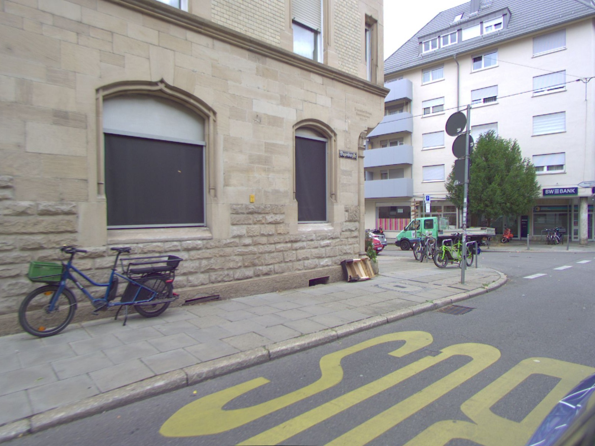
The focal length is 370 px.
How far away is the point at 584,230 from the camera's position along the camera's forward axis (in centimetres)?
2738

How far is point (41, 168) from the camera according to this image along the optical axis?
4.75m

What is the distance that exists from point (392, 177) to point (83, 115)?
32003 mm

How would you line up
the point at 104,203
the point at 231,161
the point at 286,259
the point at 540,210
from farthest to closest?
the point at 540,210 > the point at 286,259 > the point at 231,161 > the point at 104,203

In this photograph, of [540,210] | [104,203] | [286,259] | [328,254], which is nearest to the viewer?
[104,203]

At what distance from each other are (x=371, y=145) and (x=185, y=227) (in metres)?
32.8

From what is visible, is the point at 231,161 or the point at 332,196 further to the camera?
the point at 332,196

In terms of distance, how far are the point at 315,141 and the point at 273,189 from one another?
6.16ft

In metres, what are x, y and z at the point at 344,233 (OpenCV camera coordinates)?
(1.14, 0.25, 9.17)

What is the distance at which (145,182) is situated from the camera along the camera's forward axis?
19.4 ft

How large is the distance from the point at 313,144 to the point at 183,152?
132 inches

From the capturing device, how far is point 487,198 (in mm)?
26770

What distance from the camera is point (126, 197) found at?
5711mm

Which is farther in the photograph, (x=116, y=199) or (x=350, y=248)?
(x=350, y=248)

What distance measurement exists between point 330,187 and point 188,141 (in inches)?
150

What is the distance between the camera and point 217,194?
669 cm

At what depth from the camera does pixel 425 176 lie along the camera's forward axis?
112 ft

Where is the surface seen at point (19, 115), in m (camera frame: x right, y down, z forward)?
(-3.61, -1.34, 4.57)

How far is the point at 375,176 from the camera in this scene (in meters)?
37.5

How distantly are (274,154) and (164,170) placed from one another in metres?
2.36

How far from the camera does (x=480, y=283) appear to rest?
900cm

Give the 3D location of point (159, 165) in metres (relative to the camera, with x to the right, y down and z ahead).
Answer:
(-2.32, -0.93, 6.05)

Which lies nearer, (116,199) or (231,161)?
(116,199)
